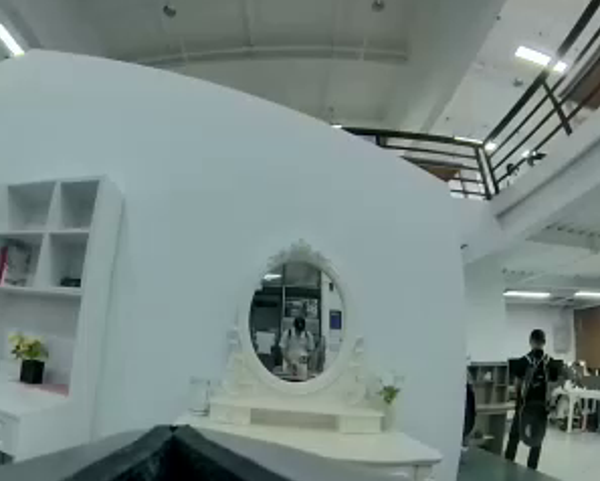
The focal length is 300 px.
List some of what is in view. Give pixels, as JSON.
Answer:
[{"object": "oval mirror", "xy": [291, 320]}]

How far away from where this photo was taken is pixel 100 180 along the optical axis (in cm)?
131.8

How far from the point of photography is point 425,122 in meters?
5.83

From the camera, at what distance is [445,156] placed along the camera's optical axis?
413.2 cm

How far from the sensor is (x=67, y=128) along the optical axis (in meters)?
1.68

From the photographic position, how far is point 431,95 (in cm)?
543.6

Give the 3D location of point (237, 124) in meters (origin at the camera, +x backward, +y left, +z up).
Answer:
(-1.816, 0.346, 0.715)

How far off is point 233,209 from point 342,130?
0.84 m

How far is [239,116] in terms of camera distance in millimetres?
1842

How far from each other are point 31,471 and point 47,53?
134.04 inches

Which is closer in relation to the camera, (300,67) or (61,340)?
(61,340)

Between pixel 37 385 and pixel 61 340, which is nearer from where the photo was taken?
pixel 37 385

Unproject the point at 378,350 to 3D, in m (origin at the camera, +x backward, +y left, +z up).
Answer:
(-1.462, -0.392, -0.505)

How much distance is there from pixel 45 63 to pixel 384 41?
203.15 inches

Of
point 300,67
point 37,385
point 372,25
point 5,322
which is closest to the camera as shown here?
point 37,385

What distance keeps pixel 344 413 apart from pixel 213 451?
1.34m

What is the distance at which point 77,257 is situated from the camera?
4.321ft

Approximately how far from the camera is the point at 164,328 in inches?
52.97
